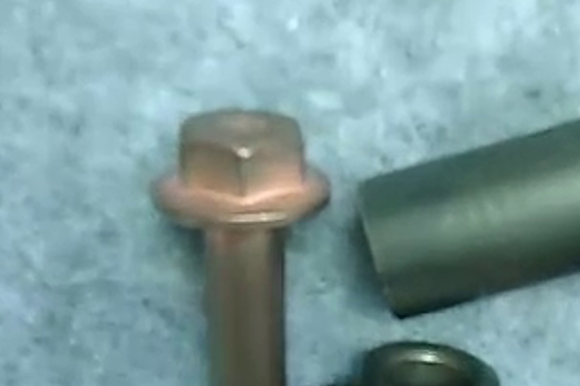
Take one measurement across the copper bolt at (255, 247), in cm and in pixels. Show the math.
Physical span ≈ 3.4 cm
Opposite edges: (222, 111), (285, 365)
Apparent span = √((285 - 222)² + (365 - 111)²) = 262 px
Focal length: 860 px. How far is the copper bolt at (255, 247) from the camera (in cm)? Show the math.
Depth = focal length × physical span / apparent span = 860 × 3.4 / 262 = 11.2 cm
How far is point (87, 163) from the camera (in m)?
0.11
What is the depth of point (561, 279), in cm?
11.3
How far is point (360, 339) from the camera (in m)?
0.12
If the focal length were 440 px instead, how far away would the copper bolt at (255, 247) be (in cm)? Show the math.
Depth = focal length × physical span / apparent span = 440 × 3.4 / 262 = 5.7 cm
